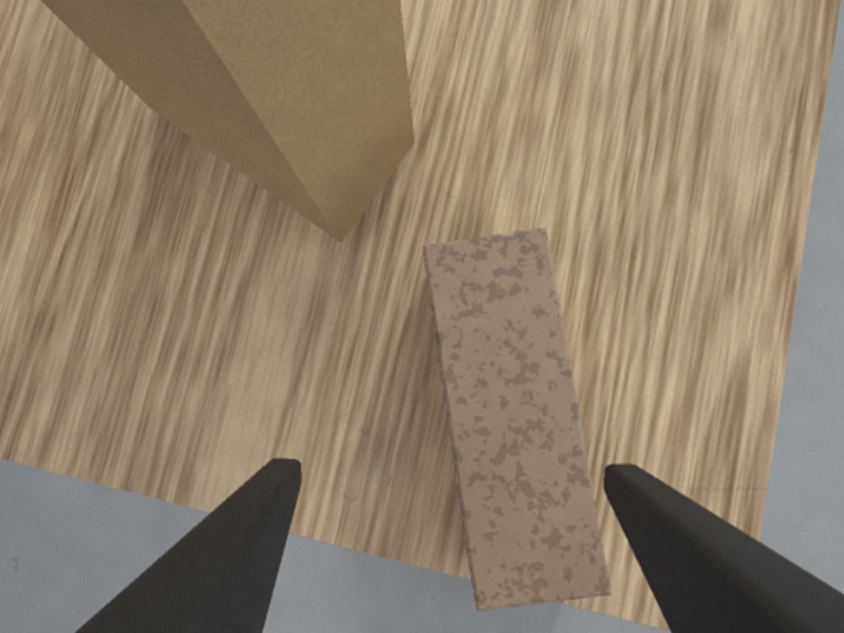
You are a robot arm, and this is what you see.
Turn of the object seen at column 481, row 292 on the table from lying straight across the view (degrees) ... 82
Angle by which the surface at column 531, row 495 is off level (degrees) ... 0
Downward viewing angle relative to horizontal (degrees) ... 83
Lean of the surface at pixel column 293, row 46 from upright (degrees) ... 0
